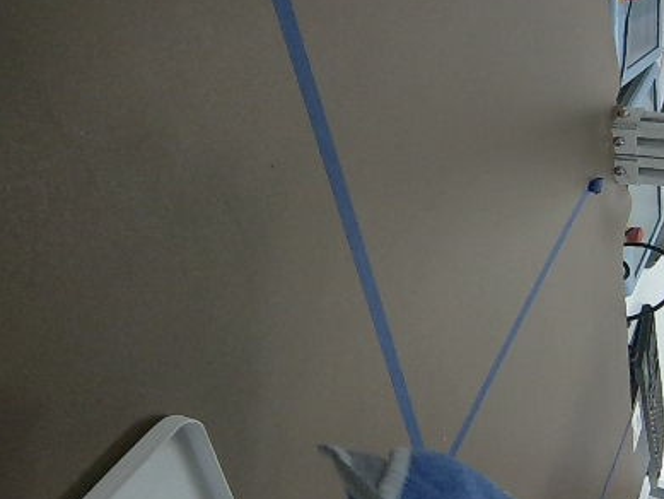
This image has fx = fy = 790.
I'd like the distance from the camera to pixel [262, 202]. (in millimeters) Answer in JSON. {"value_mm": 309}
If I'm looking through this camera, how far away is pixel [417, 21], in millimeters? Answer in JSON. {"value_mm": 389}
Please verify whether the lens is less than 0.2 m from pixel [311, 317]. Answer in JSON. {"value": false}
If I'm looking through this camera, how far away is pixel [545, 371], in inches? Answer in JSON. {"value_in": 25.4}
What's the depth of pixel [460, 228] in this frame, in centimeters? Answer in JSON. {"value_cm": 46.8}
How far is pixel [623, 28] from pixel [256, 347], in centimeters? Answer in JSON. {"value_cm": 80.9}
